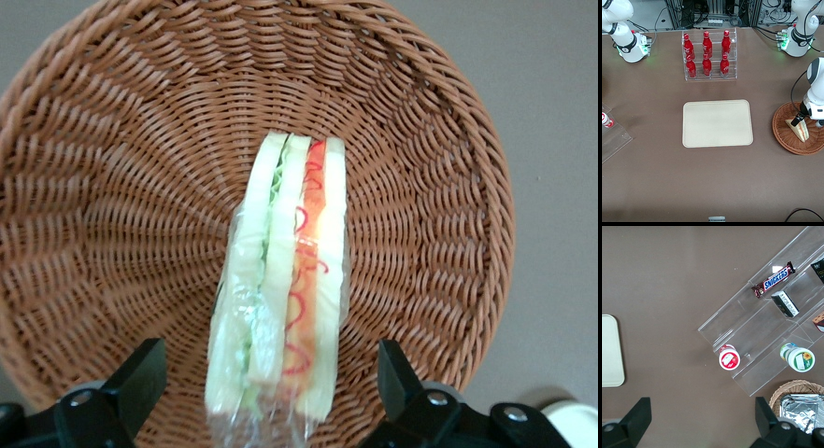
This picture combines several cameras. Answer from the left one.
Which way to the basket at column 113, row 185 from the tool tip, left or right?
Left.
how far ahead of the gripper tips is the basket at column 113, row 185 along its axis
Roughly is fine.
0.08 meters.
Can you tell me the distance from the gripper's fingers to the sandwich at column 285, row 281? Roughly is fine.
0.03 meters.
